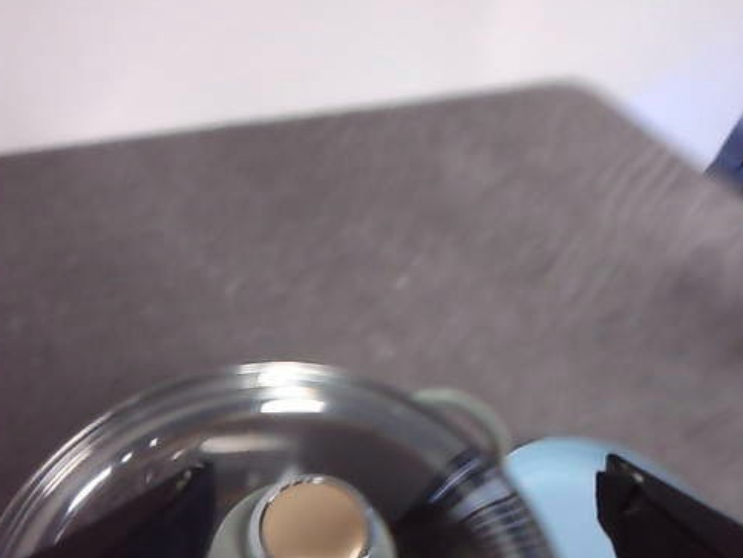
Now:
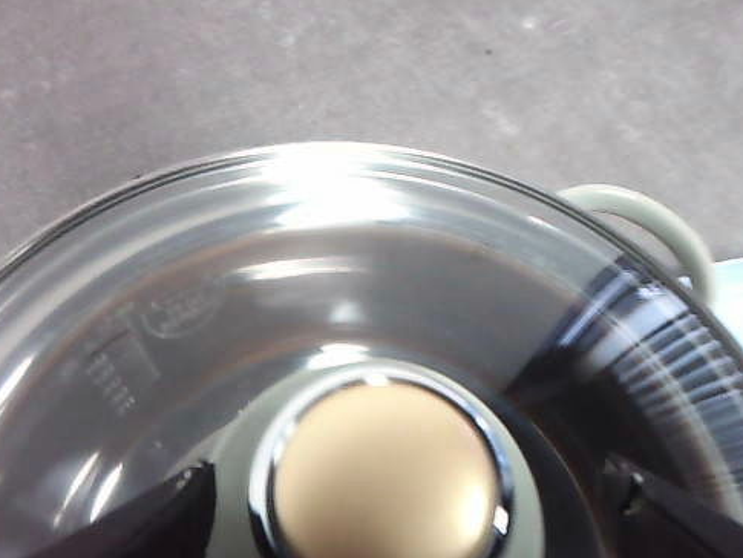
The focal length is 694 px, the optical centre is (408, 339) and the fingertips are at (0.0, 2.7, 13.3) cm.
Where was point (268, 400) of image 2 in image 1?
[253, 496]
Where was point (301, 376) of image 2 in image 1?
[271, 485]
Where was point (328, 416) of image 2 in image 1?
[289, 496]
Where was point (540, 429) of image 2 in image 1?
out of view
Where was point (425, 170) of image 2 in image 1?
[334, 383]
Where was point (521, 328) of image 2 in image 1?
[399, 485]
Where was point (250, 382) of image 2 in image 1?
[229, 507]
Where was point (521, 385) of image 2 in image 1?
[401, 527]
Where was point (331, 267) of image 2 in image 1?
[275, 440]
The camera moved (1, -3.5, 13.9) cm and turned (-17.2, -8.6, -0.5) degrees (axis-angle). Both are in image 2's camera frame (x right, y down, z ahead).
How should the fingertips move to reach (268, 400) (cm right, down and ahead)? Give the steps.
Match in image 1: (253, 496)
Lens distortion: small
Without the rotation = (253, 496) rotated by (17.2, 8.6, 0.5) degrees = (362, 283)
Parallax in y = 283 - 400 = -117 px
Pixels from centre = 283 - 339 = -56 px
Depth = (focal length · move down - pixels from centre · move ahead) / parallax = (694 · (-3.5) - (-56) · 13.9) / (-117) = (-2429 - (-778.4)) / (-117) = -1650.6 / (-117) = 14.1 cm
Right of the camera = (x - centre x) · depth / focal length = (268 - 408) · 14.1 / 694 = -2.8 cm
Down from the camera = (y - centre y) · depth / focal length = (400 - 339) · 14.1 / 694 = 1.2 cm
From the fingertips = (right, down, depth) - fingertips = (-2.8, 1.2, 14.1) - (0.0, 2.7, 13.3) = (-2.8, -1.5, 0.8) cm
Between the fingers? maybe
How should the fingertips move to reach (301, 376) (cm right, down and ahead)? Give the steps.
Match in image 1: (271, 485)
Lens distortion: small
Without the rotation = (271, 485) rotated by (17.2, 8.6, 0.5) degrees = (379, 273)
Parallax in y = 273 - 376 = -103 px
Pixels from centre = 273 - 339 = -66 px
Depth = (focal length · move down - pixels from centre · move ahead) / parallax = (694 · (-3.5) - (-66) · 13.9) / (-103) = (-2429 - (-917.4)) / (-103) = -1511.6 / (-103) = 14.7 cm
Right of the camera = (x - centre x) · depth / focal length = (301 - 408) · 14.7 / 694 = -2.3 cm
Down from the camera = (y - centre y) · depth / focal length = (376 - 339) · 14.7 / 694 = 0.8 cm
From the fingertips = (right, down, depth) - fingertips = (-2.3, 0.8, 14.7) - (0.0, 2.7, 13.3) = (-2.3, -1.9, 1.4) cm
Between the fingers? no
